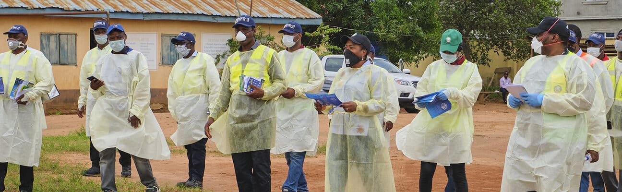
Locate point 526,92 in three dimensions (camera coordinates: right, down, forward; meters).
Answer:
(1.59, -0.03, 5.50)

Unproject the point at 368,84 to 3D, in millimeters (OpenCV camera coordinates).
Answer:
(473, -97, 6152)

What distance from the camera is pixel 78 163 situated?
32.7ft

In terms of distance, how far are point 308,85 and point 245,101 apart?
6.03 ft

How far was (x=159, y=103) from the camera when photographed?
20.3 meters

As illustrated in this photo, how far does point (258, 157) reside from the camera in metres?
6.55

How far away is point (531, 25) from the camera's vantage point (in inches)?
1063

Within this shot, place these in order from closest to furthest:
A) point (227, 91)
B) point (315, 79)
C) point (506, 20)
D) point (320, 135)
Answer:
1. point (227, 91)
2. point (315, 79)
3. point (320, 135)
4. point (506, 20)

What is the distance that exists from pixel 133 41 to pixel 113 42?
12.4 meters

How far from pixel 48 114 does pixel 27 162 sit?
38.2 feet

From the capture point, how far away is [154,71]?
20.3 meters

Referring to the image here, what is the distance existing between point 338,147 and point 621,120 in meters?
3.23

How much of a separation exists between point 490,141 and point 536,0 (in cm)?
1449

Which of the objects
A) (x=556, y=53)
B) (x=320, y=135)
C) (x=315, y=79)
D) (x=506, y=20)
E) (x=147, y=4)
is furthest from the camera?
(x=506, y=20)

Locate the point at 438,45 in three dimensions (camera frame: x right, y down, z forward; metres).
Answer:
(4.61, -1.81, 27.00)

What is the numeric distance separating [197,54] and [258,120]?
246 cm

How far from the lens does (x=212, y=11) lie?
20.5m

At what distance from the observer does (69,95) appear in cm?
1891

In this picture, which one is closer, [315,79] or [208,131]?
[208,131]

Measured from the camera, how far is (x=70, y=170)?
939 centimetres

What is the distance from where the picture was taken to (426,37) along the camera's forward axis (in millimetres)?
26688

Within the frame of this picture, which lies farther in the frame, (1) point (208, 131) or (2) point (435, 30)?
(2) point (435, 30)
